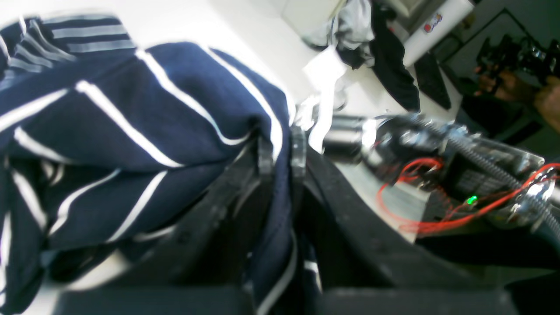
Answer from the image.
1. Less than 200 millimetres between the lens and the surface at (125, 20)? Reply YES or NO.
NO
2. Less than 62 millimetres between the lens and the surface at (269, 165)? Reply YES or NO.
NO
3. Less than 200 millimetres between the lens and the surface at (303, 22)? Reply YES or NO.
NO
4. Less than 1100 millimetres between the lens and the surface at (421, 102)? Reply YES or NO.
YES
